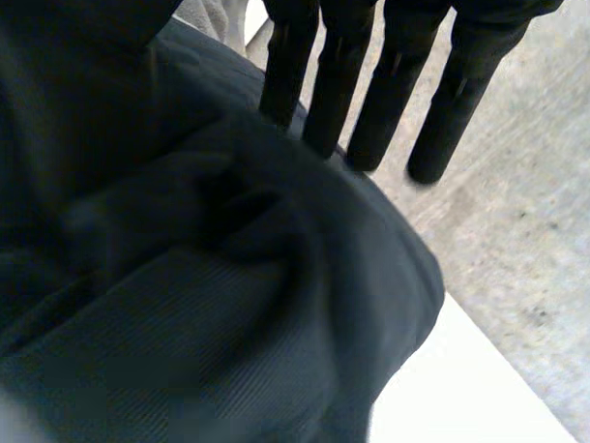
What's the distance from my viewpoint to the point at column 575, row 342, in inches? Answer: 19.1 inches
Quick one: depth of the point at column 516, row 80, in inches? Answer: 22.2 inches
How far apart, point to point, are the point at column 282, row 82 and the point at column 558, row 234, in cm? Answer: 52.2 centimetres
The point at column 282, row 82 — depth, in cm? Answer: 13.4 centimetres
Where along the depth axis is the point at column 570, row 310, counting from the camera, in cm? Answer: 49.2 centimetres
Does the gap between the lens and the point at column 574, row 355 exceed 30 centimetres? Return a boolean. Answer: true
